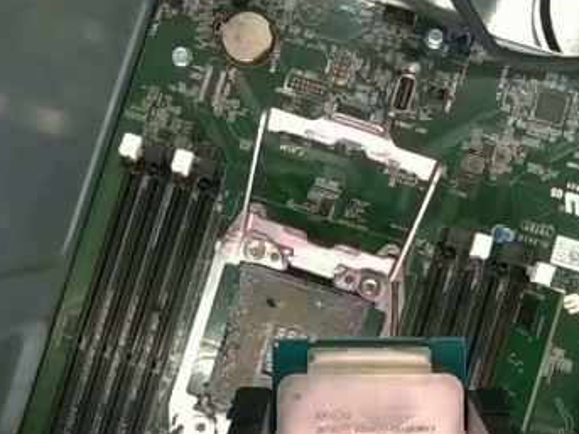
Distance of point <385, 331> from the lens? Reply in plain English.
That's 0.261 meters.
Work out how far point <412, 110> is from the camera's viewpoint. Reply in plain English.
0.260 meters, roughly.
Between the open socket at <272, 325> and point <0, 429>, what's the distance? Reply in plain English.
Roughly 0.111 meters.
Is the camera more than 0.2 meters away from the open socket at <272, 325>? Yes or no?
Yes
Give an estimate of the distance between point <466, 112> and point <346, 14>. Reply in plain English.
It comes to 0.061 meters.
